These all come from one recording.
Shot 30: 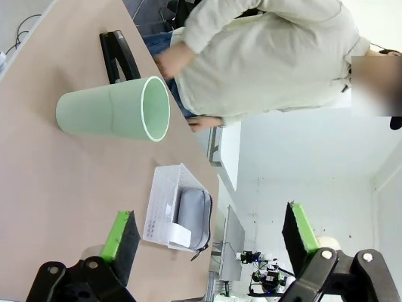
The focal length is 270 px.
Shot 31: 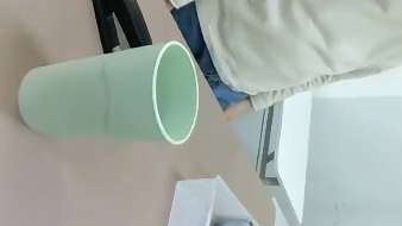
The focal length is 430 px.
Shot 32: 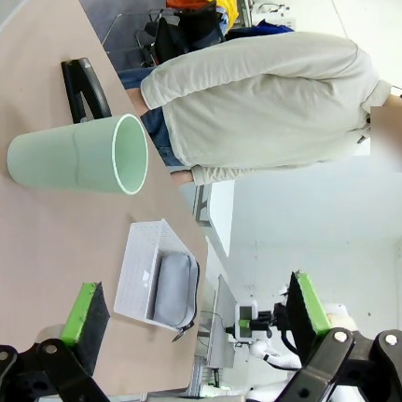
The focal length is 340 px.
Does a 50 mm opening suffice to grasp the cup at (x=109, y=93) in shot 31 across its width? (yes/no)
no
